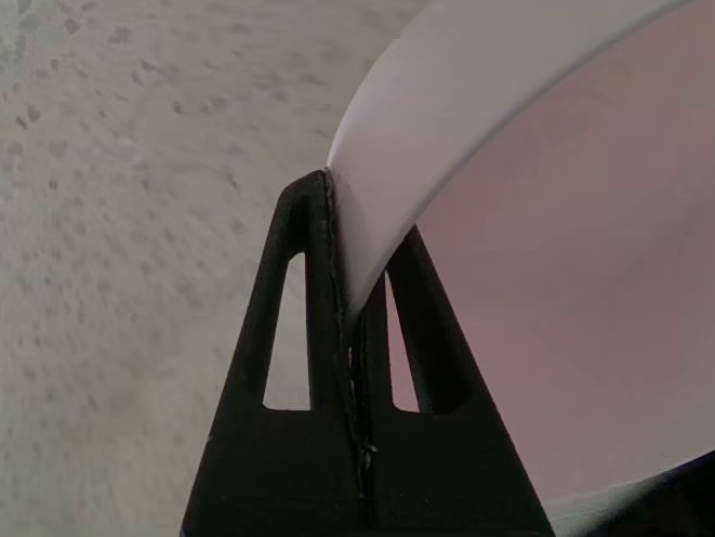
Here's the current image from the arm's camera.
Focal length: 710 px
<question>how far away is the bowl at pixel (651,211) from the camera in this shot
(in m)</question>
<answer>It's 0.187 meters away.</answer>
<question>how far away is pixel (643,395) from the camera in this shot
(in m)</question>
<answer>It's 0.187 meters away.</answer>
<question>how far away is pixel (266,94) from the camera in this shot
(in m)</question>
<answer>It's 0.164 meters away.</answer>
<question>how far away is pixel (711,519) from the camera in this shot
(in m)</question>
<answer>It's 0.308 meters away.</answer>
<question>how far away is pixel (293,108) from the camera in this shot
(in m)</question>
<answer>It's 0.168 meters away.</answer>
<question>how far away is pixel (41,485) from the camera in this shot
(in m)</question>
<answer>It's 0.216 meters away.</answer>
